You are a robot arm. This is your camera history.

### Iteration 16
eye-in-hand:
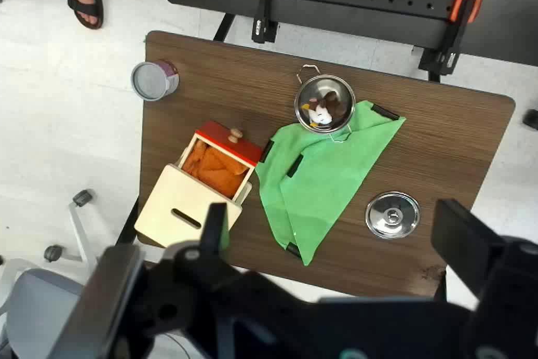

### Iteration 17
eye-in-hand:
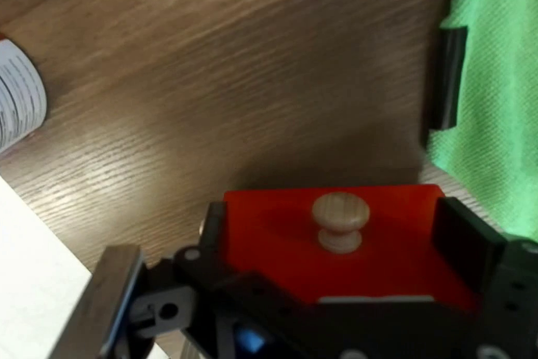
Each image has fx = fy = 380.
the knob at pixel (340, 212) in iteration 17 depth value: 16 cm
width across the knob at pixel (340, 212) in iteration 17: 2 cm
